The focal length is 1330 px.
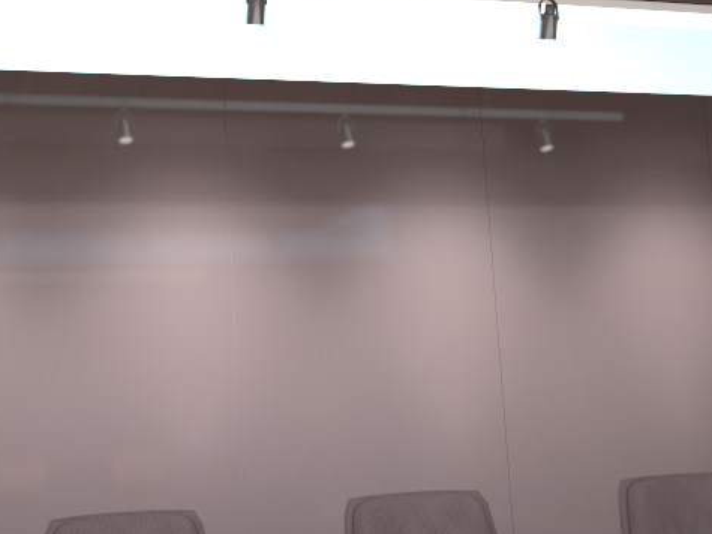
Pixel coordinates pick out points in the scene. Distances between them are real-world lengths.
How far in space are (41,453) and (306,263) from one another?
5.70ft

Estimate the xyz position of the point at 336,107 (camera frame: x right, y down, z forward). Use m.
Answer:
(-0.11, -0.89, 7.38)

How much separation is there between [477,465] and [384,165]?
68.3 inches

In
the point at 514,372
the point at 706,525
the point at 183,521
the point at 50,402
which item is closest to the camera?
the point at 183,521

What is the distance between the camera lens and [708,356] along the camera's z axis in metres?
8.15

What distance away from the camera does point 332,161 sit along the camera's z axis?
7.33m

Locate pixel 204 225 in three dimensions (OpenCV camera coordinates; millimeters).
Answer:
(-802, -218, 6994)

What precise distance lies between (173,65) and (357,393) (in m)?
2.09

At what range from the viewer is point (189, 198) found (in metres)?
6.98

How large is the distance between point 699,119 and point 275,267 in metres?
2.97

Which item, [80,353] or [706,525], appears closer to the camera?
[706,525]

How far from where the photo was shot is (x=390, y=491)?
723 cm

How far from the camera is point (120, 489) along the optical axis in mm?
6652

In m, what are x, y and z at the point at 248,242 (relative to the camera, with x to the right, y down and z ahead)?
(-0.58, -0.13, 7.08)

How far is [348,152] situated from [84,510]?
240 cm

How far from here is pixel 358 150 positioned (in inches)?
291

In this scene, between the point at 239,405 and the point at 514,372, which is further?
the point at 514,372

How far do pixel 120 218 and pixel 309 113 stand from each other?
48.7 inches

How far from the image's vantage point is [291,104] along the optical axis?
23.9ft

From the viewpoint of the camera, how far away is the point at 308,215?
23.7 feet

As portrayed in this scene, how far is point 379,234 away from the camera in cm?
739

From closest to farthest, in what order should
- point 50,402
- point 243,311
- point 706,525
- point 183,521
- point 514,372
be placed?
point 183,521, point 706,525, point 50,402, point 243,311, point 514,372

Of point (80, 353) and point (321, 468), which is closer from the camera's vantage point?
point (80, 353)
